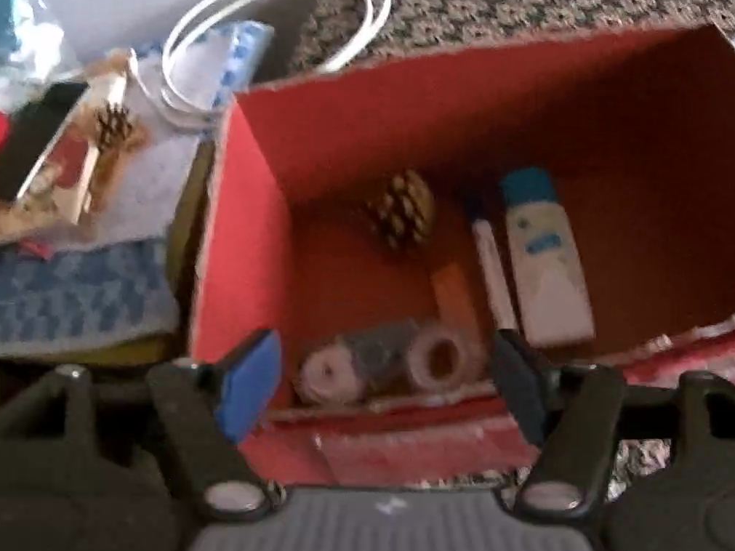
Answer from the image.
Suppose the frame were flipped horizontally; would the blue-capped bottle @ (546, 263) then be leftward of the pine cone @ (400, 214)?
Yes.

Tap the blue-capped bottle @ (546, 263) on its side farthest from the pine cone. Does it scoot right or left as the camera sees it?
Left.

Is the red box @ (675, 161) most distant from the right or left edge of the photo?
Left.

Suppose the lens faces north horizontally: is the red box @ (675, 161) more to the east or west of the image centre?
East.

